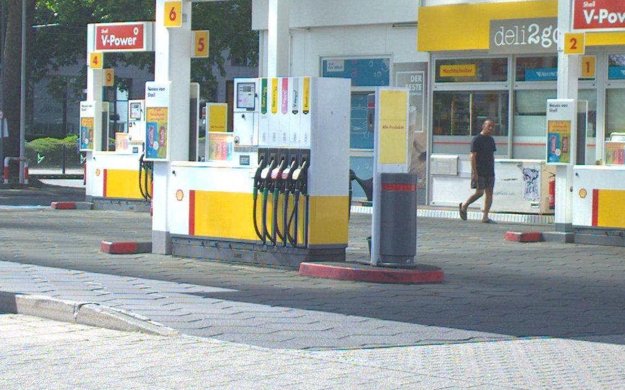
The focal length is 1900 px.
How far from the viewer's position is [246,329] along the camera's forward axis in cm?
1311

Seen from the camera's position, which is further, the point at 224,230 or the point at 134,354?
the point at 224,230

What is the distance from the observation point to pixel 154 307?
577 inches

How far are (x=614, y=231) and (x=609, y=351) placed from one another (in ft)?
41.9

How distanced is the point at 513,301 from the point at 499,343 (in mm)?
3870

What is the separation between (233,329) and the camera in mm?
13079

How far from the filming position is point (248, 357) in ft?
37.3

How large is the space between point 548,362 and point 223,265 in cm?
884

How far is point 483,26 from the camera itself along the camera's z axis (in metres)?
33.6

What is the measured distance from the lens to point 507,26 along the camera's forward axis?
33.2 metres

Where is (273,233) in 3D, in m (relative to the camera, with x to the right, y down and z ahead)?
(-0.41, 0.40, 19.70)

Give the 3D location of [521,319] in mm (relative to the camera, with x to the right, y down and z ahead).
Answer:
(1640, 972, 14945)

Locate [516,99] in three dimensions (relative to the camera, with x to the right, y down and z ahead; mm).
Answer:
(3884, -1802, 36240)

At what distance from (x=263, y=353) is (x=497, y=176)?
1970 cm

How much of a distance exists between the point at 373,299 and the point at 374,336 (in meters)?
3.48

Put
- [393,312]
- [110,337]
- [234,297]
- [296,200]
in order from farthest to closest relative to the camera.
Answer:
[296,200], [234,297], [393,312], [110,337]

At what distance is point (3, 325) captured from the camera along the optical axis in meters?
12.9

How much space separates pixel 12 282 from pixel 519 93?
18549 millimetres

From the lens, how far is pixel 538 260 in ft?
72.0

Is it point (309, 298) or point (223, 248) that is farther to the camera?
point (223, 248)

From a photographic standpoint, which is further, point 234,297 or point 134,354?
point 234,297

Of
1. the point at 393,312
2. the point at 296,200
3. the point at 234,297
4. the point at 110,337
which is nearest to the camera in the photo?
the point at 110,337

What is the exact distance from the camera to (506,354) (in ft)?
38.7
